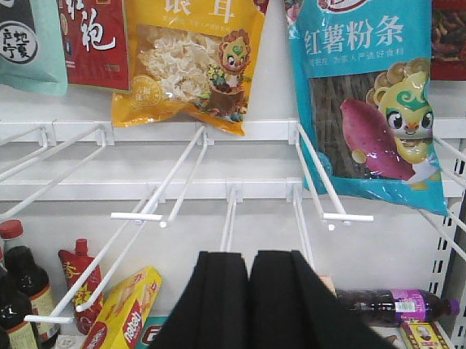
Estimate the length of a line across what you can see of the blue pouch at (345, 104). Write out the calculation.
Actual size ≈ 16.9 cm
Opposite edges: (298, 108), (425, 98)
Size in pixels = √((425 − 298)² + (108 − 98)²) = 127 px
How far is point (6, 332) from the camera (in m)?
0.54
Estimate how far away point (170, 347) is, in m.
0.07
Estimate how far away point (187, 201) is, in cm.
66.5
